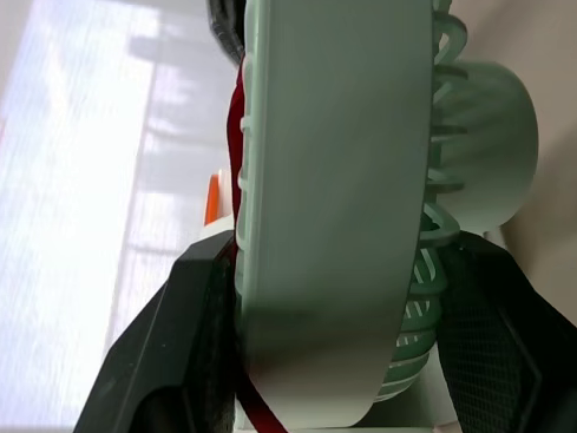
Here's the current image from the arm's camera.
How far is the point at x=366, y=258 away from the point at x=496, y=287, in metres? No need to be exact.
Somewhere around 0.02 m.
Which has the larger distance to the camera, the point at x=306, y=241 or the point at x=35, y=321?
The point at x=35, y=321 is deeper.
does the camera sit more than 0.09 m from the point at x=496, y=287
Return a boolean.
False
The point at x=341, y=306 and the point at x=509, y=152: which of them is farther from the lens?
The point at x=509, y=152 is deeper.
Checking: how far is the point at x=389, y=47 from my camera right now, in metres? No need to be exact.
0.06 m.
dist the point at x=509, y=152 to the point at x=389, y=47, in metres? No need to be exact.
Straight line: 0.07 m.
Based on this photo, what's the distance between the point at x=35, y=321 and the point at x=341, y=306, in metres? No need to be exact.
Roughly 1.04 m in a straight line.
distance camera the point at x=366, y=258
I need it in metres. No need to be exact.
Approximately 0.06 m.
